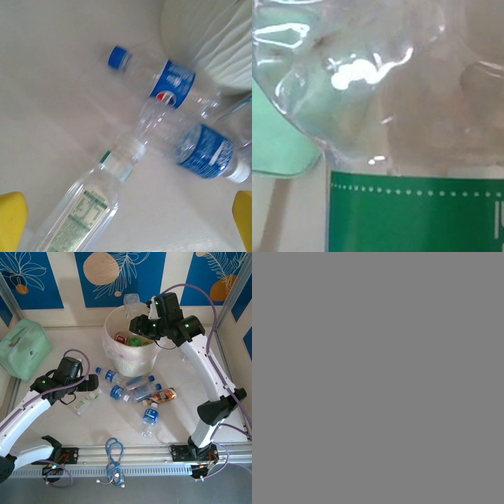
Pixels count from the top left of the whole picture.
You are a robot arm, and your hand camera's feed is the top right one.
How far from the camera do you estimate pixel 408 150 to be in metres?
0.076

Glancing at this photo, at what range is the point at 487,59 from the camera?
7.7cm

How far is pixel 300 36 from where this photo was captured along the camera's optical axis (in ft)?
0.291

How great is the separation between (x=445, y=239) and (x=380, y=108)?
2.3 centimetres

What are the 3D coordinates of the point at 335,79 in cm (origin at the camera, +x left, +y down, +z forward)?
(0.7, -0.8, 8.4)

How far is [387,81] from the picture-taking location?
0.262 ft

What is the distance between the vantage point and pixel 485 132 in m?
0.075

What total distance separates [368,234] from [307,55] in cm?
3.3

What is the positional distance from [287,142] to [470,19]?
62.2 cm

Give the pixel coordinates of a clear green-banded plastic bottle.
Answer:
[450,63]

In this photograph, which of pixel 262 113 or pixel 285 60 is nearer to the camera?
pixel 285 60

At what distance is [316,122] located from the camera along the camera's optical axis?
0.088m

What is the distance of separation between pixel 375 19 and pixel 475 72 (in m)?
0.018

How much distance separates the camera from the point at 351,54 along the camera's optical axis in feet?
0.273

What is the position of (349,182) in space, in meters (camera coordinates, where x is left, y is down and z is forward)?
(0.004, 0.009, 0.079)

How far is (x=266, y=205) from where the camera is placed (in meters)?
0.828

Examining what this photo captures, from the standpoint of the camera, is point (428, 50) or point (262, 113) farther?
point (262, 113)
